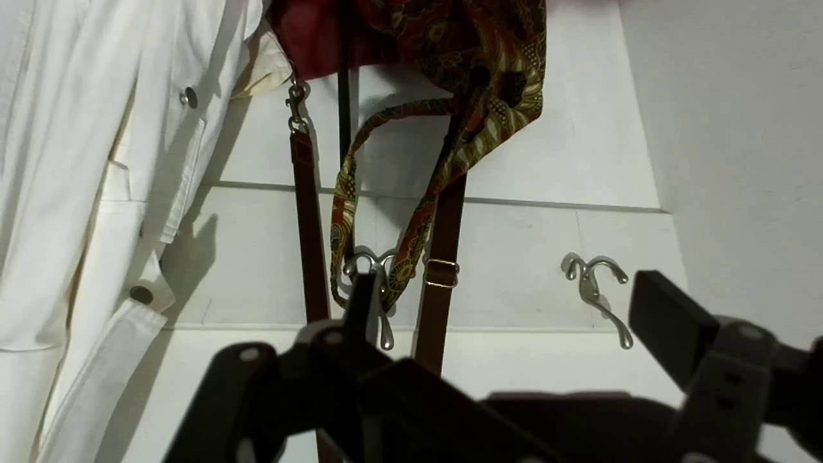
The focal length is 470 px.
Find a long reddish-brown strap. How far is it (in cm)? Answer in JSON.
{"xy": [443, 257], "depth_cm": 44.3}
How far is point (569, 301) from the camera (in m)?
0.49
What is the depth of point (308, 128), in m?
0.50
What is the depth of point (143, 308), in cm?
31.5
